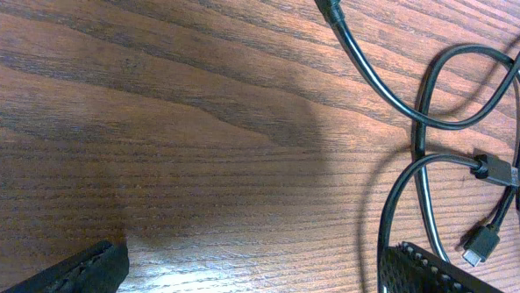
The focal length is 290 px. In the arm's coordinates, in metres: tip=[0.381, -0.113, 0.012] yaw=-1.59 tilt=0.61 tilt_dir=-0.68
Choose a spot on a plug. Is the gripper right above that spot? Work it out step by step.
Plug: at (479, 246)
Where the gripper would land: (233, 242)
Offset right in the picture: about 0.153 m
Offset up in the picture: about -0.017 m
Picture right, in the arm's axes = (cos(yaw), sin(yaw)) = (cos(-1.59), sin(-1.59)) = (-0.019, -1.000)
Picture up, in the arm's axes = (-sin(yaw), cos(yaw)) = (1.000, -0.019)
Move = offset right * picture right + offset up * picture up = 0.153 * (-0.019, -1.000) + (-0.017) * (1.000, -0.019) = (-0.020, -0.153) m
New position = tip + move = (0.381, -0.113) + (-0.020, -0.153) = (0.361, -0.266) m
Distance to move = sqrt((-0.020)^2 + (-0.153)^2) = 0.154 m
Lined up (within 0.02 m)? 0.154 >= 0.02, so no
